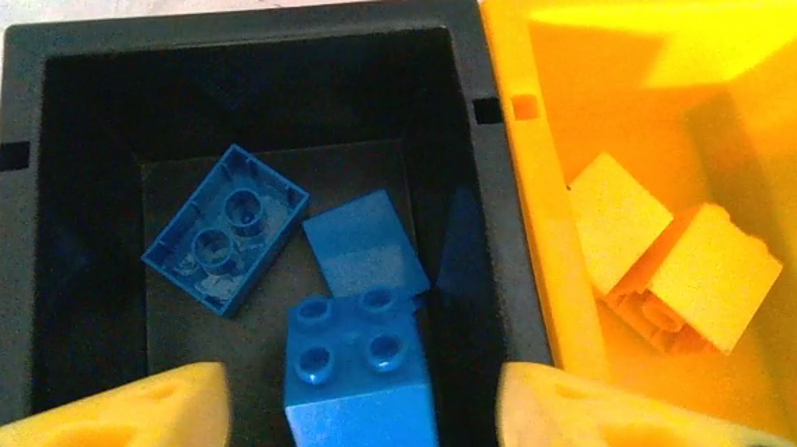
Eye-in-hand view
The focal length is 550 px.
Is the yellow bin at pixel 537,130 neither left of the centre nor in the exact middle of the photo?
Yes.

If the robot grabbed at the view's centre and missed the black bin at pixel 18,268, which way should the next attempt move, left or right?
Left.

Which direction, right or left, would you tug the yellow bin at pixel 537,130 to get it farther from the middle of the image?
Right.

